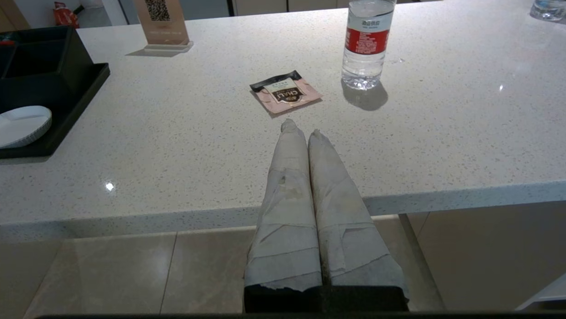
What's the length of the vector from the spot at pixel 479,64 to the pinkish tea sachet at 287,91?
My estimate is 35.0 cm.

Report the depth value at the spot at pixel 511,185.
Somewhere near 33.9 cm.

